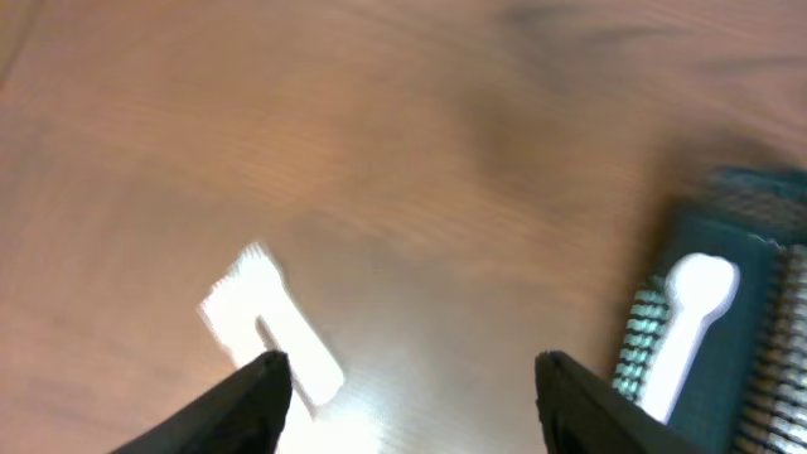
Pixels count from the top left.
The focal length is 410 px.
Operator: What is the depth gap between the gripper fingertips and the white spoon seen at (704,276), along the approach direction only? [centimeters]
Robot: Looks like 23.1 cm.
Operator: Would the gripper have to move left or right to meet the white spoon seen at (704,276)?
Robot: I'm going with right.
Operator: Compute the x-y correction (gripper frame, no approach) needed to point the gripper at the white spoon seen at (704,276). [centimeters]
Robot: Shift 26.1 cm right and 12.3 cm down.
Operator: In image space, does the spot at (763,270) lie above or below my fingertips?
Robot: In the picture, the spot at (763,270) is above the fingertips.
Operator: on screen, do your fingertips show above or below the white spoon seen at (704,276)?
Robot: In the photo, the fingertips are below the white spoon seen at (704,276).
